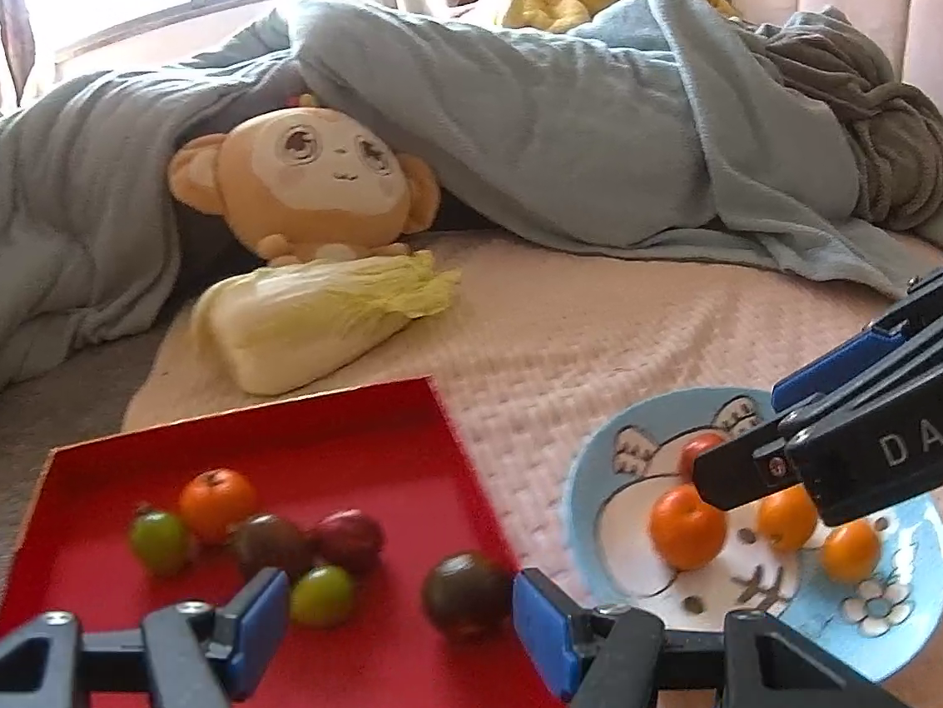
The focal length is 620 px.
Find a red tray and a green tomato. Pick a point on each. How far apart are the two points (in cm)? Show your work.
Red tray: pixel (370, 683), depth ≈ 24.3 cm
Green tomato: pixel (324, 596), depth ≈ 25.8 cm
Gap across the image ≈ 4.0 cm
Depth gap = 25.8 − 24.3 = 1.5 cm
Distance = √(gap across the image² + depth gap²) = √(4.0² + 1.5²) = 4.3 cm
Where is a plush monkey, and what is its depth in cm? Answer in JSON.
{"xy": [300, 183], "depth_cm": 46.4}
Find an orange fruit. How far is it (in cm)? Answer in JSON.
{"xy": [689, 533], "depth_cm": 25.0}
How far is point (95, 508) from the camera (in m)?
0.34
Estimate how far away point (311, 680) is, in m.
0.25
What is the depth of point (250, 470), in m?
0.36
